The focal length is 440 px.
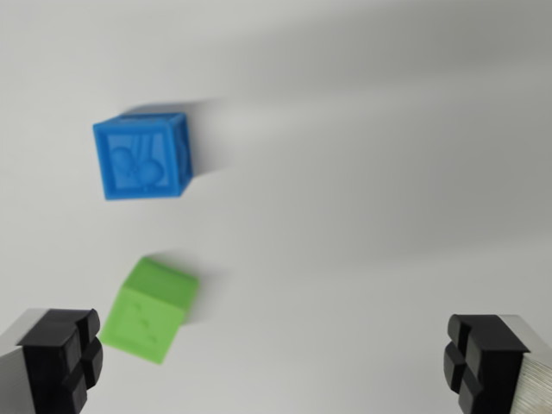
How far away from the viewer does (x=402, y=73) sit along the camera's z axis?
339mm

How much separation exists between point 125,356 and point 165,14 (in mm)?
304

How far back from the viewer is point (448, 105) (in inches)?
13.66

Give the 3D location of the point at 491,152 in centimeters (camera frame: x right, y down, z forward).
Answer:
(17.0, -4.6, 35.9)

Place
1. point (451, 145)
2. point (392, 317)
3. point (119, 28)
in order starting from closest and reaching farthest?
point (119, 28) → point (451, 145) → point (392, 317)

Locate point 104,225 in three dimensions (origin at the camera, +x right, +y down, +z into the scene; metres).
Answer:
(-0.152, 0.015, 0.375)

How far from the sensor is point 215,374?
42.3cm

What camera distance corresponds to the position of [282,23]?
1.072 ft

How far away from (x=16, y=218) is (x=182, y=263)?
14.2cm

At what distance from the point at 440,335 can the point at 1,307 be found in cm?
40.4

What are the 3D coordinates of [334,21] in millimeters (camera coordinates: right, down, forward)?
(38, -139, 327)

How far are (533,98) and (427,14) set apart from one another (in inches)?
4.29

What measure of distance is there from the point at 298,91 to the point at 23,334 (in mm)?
280

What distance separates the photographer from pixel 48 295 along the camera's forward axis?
39.4 cm

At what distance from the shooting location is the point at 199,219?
14.73 inches

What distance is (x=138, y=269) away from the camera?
365mm

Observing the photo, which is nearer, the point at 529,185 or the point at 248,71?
the point at 248,71

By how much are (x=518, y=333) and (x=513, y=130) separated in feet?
0.975

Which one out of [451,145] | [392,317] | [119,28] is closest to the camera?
[119,28]

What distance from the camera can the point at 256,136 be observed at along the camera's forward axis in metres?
0.353

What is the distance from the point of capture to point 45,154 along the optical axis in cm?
35.5

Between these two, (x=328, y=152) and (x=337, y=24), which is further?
(x=328, y=152)

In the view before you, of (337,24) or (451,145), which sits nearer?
(337,24)
